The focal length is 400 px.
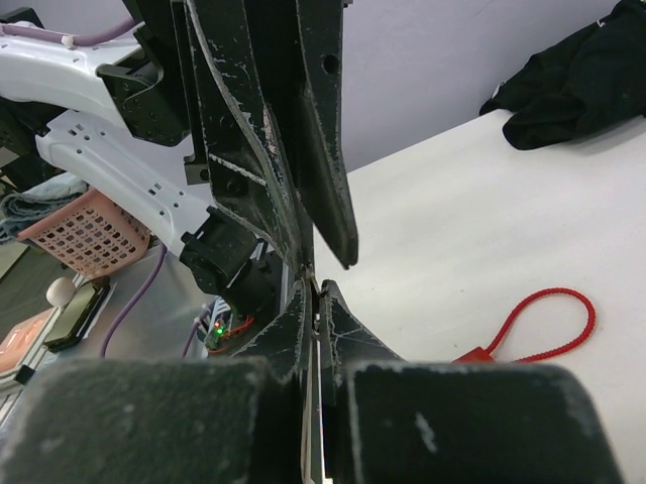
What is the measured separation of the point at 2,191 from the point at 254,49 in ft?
2.738

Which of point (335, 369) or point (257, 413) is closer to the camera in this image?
point (257, 413)

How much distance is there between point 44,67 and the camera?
315 mm

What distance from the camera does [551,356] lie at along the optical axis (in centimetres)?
33.4

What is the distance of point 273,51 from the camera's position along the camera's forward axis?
15.5 cm

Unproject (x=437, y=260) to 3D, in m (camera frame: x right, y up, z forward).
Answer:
(0.137, -0.021, 0.472)

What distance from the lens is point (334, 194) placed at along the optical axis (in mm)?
143

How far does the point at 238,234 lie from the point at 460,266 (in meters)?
0.263

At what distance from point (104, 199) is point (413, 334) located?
2.055 ft

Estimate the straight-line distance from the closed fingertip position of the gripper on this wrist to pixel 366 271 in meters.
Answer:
0.367

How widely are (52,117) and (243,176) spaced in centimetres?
36.6

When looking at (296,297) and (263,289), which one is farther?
(263,289)

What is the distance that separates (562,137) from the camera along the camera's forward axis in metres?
0.502

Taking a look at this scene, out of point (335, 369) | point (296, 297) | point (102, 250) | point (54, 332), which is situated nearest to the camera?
point (335, 369)

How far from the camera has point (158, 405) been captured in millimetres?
32

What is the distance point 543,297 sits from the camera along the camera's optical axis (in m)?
0.376

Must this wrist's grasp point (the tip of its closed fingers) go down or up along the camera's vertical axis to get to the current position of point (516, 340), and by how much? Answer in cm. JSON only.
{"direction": "down", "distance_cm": 7.2}

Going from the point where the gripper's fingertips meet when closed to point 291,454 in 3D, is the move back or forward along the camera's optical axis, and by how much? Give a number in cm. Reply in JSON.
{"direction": "back", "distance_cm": 9.4}

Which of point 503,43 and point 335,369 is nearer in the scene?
point 335,369

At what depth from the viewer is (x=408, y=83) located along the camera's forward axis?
26.90 inches

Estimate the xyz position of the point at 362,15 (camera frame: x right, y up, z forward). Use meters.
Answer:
(0.063, 0.359, 0.616)

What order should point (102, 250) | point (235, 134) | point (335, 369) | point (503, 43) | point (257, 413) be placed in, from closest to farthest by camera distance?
1. point (257, 413)
2. point (335, 369)
3. point (235, 134)
4. point (503, 43)
5. point (102, 250)

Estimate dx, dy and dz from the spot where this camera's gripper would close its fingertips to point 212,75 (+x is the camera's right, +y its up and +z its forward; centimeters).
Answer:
(-4.2, 8.4, 0.7)

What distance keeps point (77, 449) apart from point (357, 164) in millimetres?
775

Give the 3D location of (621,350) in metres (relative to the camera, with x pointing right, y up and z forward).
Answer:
(0.240, -0.086, 0.314)

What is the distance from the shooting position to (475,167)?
0.568 meters

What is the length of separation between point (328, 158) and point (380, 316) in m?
0.330
